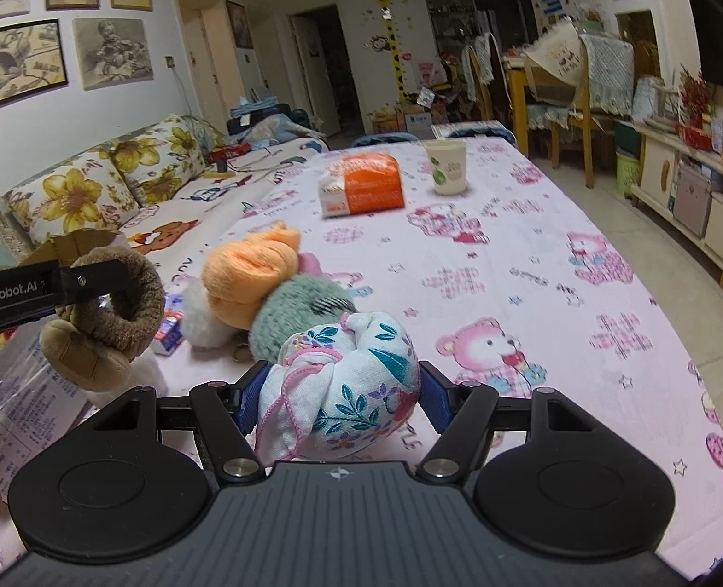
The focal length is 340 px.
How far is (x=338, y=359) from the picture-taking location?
109mm

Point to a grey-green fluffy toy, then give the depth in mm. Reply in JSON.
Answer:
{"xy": [297, 311], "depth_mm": 214}

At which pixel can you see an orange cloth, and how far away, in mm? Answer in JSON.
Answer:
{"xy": [252, 274], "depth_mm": 213}

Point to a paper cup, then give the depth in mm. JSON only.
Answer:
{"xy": [447, 166], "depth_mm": 438}

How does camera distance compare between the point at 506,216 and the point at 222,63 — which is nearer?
the point at 506,216

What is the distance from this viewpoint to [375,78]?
10.590ft

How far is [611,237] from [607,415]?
1.29m

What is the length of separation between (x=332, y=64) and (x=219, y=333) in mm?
4531

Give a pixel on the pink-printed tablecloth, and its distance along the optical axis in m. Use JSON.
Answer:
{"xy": [522, 279], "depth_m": 0.272}

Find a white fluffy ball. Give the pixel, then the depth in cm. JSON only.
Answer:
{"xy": [201, 316], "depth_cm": 24.0}

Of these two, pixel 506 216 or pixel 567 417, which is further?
pixel 506 216

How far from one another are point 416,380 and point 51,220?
107.9 cm

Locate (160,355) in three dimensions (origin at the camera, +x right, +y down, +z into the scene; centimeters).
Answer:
(-17.9, 5.7, 26.6)

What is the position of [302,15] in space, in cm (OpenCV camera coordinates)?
(-64.3, -327.3, 299.8)

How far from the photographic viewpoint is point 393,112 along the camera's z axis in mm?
3356

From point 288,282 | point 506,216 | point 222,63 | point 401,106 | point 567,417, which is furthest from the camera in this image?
point 401,106

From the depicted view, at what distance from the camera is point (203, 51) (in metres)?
1.99

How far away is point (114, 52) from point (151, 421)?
1889 mm

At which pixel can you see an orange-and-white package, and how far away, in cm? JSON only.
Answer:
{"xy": [362, 185], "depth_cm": 42.9}

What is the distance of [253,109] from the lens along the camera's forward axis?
5.412ft

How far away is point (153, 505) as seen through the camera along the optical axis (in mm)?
40

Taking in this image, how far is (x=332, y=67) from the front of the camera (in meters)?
3.69

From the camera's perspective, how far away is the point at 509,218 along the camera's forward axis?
37.4cm
